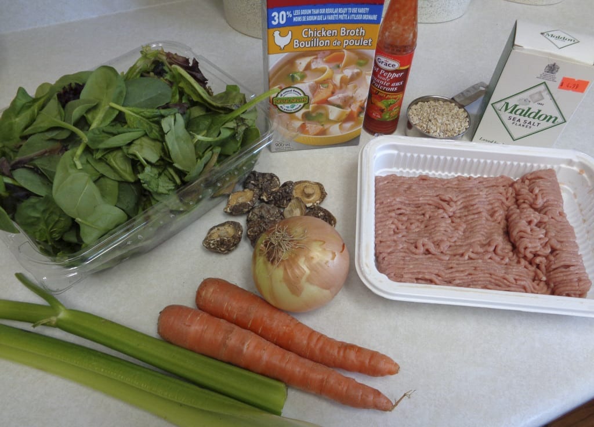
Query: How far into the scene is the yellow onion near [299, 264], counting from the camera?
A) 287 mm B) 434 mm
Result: B
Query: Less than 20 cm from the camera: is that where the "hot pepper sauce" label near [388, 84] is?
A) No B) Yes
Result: A
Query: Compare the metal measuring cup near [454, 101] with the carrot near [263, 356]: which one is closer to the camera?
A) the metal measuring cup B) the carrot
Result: B
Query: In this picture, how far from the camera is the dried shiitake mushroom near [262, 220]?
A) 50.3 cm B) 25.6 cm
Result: A
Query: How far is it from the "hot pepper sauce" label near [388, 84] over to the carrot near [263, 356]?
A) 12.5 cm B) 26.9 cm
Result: B
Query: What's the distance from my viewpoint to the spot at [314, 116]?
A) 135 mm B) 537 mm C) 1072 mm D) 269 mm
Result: B
